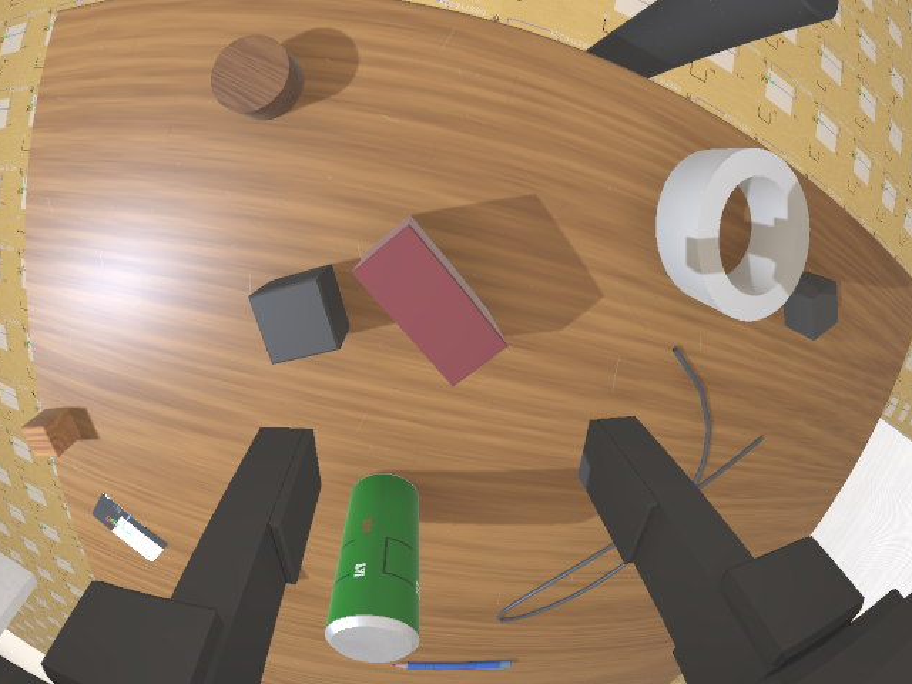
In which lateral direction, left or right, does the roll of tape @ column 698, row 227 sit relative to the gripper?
right
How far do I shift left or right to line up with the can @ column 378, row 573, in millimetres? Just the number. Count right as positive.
-25
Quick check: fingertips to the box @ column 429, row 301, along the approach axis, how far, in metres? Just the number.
0.114
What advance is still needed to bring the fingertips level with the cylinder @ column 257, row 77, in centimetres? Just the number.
14.8
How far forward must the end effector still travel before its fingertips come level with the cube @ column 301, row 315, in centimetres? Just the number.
14.0
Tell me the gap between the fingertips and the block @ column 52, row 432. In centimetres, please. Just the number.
37.3
